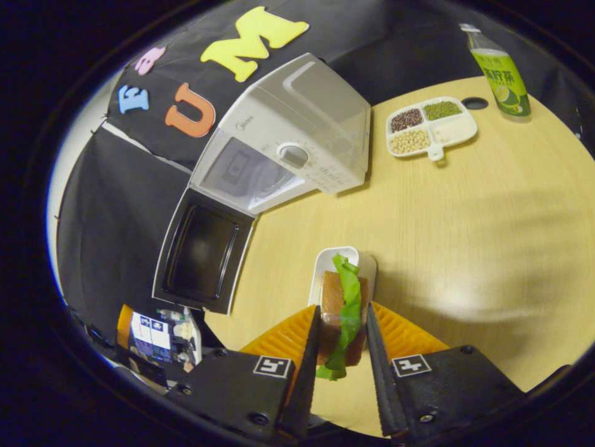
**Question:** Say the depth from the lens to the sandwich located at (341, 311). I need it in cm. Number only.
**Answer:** 11.9

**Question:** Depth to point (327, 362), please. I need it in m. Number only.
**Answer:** 0.104

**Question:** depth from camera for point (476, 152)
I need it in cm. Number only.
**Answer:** 17.3

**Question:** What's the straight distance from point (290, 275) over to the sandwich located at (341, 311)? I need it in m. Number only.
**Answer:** 0.264

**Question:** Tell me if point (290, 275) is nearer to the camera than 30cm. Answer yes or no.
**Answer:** No.

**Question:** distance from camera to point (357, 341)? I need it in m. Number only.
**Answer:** 0.111

